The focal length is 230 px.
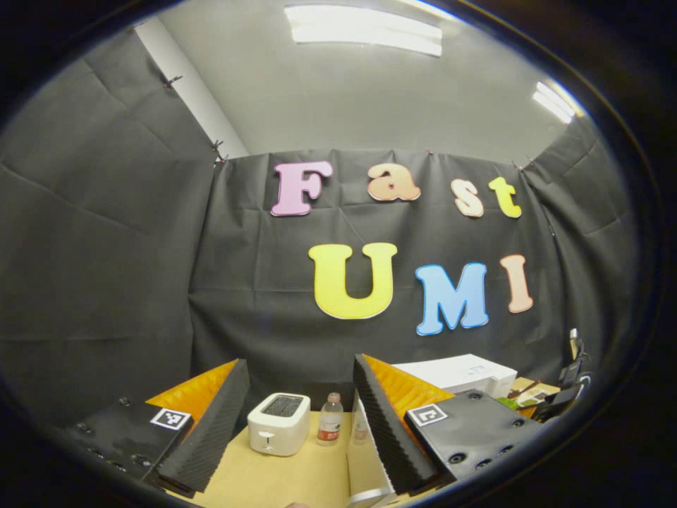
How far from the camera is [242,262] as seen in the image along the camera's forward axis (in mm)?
865

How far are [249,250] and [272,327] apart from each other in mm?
373

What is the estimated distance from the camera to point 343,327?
796 mm

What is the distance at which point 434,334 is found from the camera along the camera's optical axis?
2.635 feet

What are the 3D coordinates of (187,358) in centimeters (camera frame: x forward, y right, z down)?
(66.5, -58.5, 48.7)

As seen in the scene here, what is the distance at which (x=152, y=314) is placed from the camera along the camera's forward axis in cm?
54.5

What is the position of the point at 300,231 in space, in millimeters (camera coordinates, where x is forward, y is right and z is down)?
(943, -158, -111)

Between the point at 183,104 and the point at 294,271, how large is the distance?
110.7 centimetres

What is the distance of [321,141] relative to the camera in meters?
2.444

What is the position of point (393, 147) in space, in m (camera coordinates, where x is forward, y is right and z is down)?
(2.424, 0.720, -1.462)

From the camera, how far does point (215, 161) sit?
1037 mm

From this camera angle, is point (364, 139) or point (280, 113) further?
point (364, 139)

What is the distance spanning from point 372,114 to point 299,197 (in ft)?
6.030

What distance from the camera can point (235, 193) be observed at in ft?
3.330

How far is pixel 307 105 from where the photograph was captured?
1920 mm

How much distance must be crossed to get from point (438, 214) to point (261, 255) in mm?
824

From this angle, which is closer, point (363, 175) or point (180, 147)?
point (180, 147)

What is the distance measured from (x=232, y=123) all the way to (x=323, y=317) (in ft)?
8.832

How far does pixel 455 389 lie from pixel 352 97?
2.608 meters

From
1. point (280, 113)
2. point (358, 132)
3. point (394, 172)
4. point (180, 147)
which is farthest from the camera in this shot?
point (358, 132)

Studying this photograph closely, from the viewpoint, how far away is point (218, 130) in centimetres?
180.5

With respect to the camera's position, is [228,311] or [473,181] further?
[473,181]

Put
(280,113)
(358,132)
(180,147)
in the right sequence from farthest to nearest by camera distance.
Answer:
(358,132) → (280,113) → (180,147)
